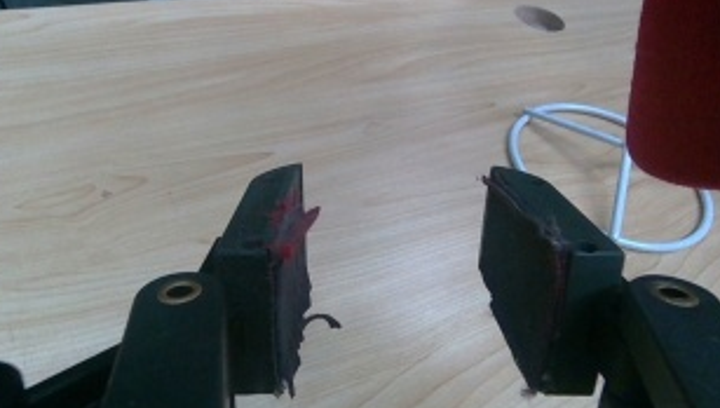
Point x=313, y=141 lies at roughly 31.2 centimeters from the camera.
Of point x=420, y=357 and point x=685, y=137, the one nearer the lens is point x=685, y=137.
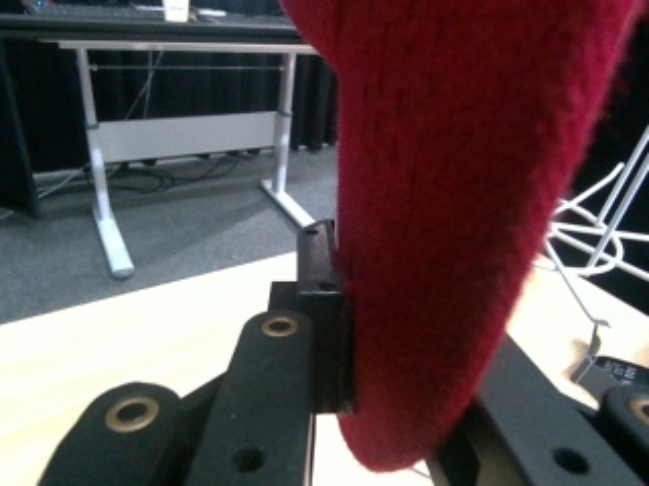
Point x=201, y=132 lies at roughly 170.6 centimeters from the camera.
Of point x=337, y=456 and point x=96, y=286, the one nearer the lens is point x=337, y=456.
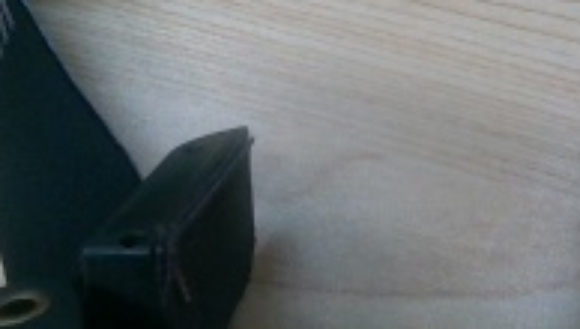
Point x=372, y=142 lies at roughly 12.0 centimeters from the camera.
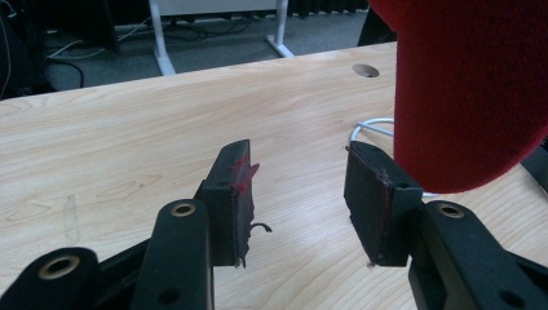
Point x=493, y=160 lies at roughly 8.1 centimeters from the camera.
